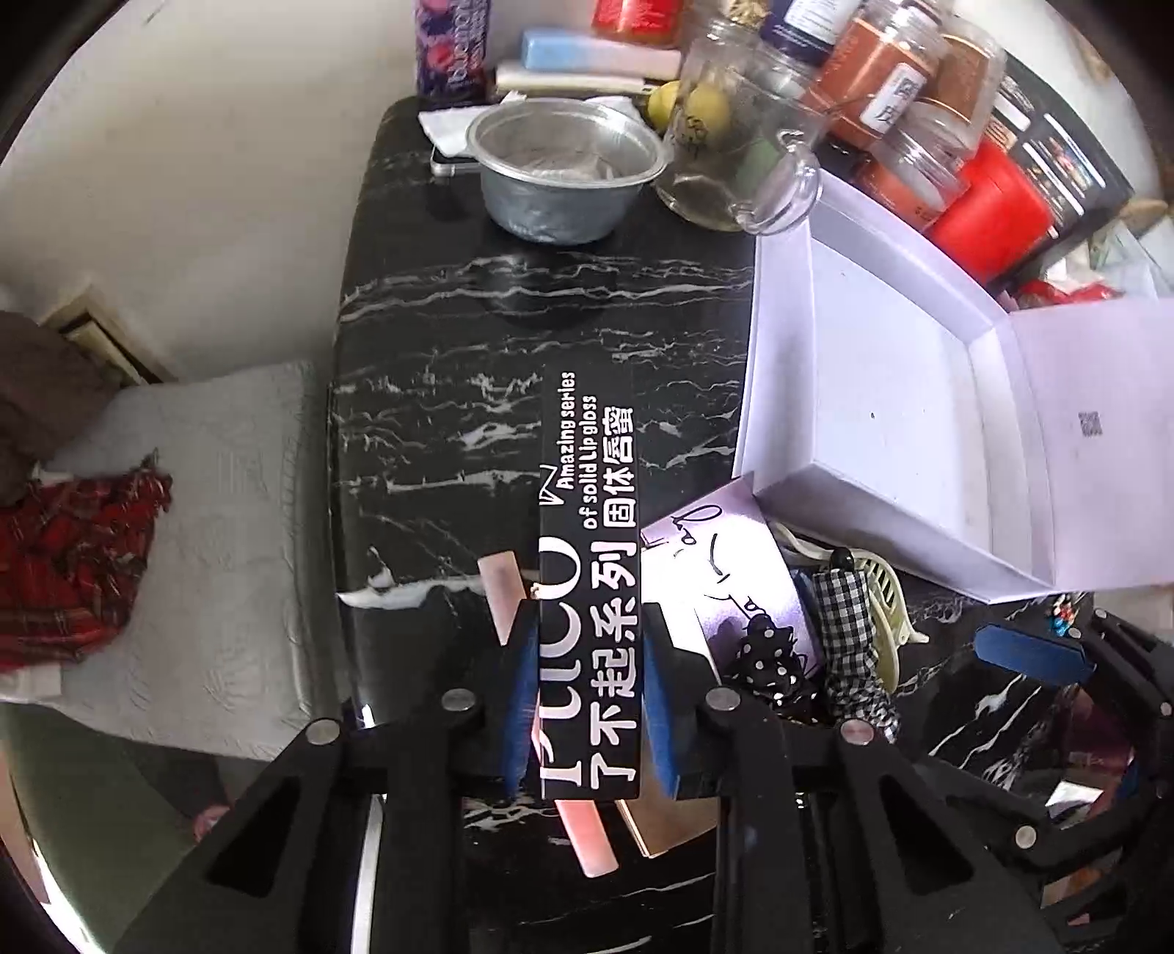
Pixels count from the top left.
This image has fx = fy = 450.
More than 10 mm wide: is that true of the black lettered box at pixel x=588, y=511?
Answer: yep
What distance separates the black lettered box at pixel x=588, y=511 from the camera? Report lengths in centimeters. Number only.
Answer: 10.9
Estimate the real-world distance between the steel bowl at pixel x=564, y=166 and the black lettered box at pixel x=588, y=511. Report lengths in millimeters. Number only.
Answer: 224
